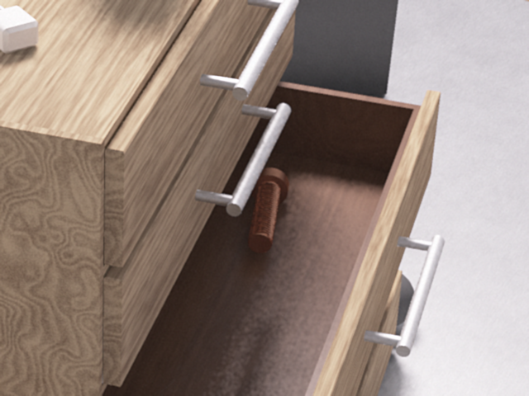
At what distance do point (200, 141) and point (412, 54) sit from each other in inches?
37.74

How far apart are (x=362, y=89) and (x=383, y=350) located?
0.55m

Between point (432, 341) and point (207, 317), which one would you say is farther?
point (432, 341)

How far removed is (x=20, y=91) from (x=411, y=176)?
0.42m

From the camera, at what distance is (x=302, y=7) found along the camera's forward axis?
206.3 cm

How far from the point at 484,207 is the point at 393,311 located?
1.035 feet

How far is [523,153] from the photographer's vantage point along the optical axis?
2.07 meters

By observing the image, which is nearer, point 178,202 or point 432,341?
point 178,202

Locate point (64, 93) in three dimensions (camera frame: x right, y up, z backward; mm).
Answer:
(-123, 65, -1162)

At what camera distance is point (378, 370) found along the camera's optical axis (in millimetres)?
1654

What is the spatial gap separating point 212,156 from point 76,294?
22.6 centimetres

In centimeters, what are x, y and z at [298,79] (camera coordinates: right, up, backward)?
(3.9, 13.4, -212.4)

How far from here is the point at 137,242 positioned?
121.0 cm

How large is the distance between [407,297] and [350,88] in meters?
0.44

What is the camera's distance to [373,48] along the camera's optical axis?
82.75 inches

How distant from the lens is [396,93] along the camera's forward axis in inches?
85.19

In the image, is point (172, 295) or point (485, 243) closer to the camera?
point (172, 295)

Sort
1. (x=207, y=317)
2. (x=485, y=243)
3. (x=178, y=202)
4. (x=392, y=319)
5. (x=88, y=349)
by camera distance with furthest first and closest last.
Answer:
(x=485, y=243) > (x=392, y=319) > (x=207, y=317) > (x=178, y=202) > (x=88, y=349)

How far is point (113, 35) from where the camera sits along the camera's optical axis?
1.23m

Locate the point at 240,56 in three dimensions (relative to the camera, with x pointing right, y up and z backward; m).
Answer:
(-0.018, 0.106, -1.402)

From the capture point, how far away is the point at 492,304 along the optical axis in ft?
5.97

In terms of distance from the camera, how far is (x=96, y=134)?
112.3cm

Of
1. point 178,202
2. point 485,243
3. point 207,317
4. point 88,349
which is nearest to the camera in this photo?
point 88,349
